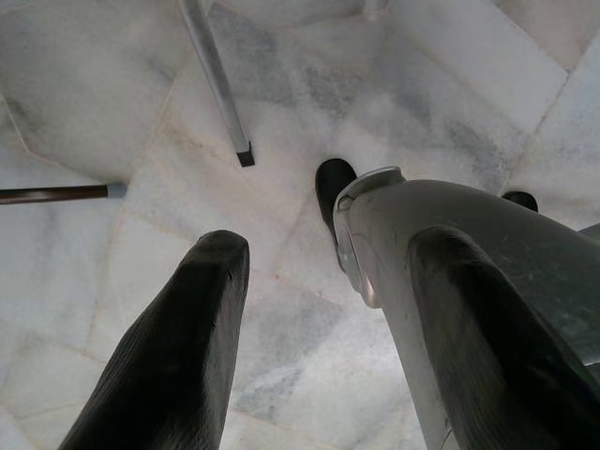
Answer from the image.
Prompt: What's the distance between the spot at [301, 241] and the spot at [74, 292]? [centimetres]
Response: 38.9

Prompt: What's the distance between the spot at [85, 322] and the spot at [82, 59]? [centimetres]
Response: 42.1

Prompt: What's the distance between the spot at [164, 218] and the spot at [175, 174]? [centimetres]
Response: 7.4

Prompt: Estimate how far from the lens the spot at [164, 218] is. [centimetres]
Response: 61.7

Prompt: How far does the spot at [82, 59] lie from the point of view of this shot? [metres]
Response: 0.574

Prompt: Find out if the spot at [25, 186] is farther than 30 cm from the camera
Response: Yes

